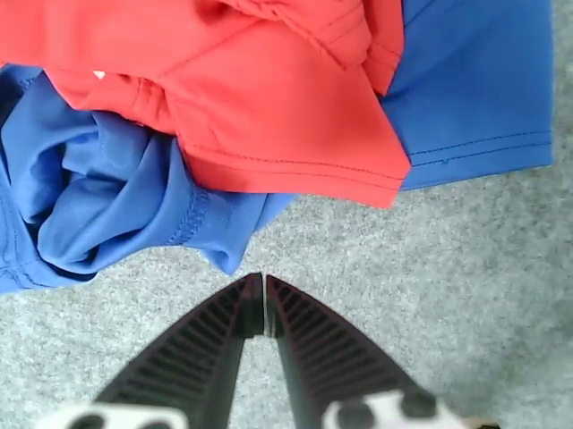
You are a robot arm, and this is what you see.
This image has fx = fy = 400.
Out of the red shirt at (268, 97) and the blue shirt at (107, 215), which is closer in?
the blue shirt
Which is further off, the point at (180, 376) or the point at (298, 40)?
the point at (298, 40)
Am I right that the point at (405, 46) is closer to the camera than the point at (462, 214), or not?
yes
The point at (260, 23) is how far from the camera?
approx. 144 millimetres
How far do you reckon the red shirt at (268, 97) is from the blue shirt at (107, 215)?
approx. 72 millimetres
How far is the point at (498, 108) from where the picture was taken?
approx. 190 millimetres
